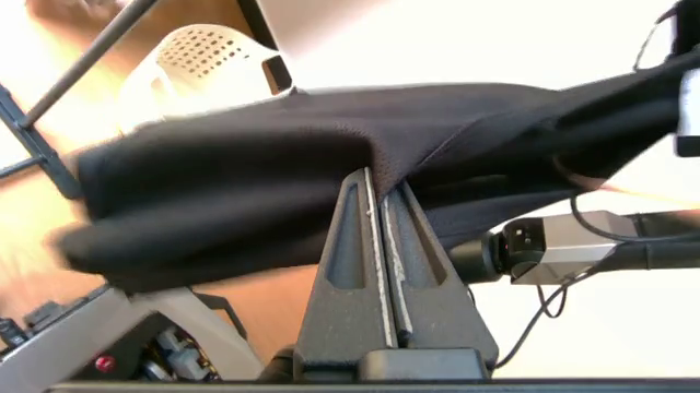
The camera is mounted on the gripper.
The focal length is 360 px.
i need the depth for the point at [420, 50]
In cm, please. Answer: 123.6 centimetres.
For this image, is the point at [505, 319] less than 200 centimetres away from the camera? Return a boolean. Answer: True
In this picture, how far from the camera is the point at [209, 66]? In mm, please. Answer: 1142 millimetres.
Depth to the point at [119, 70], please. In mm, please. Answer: 1074 millimetres.
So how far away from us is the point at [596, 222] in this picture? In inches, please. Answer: 18.3 inches.
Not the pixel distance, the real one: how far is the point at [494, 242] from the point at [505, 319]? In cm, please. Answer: 129.2 centimetres.
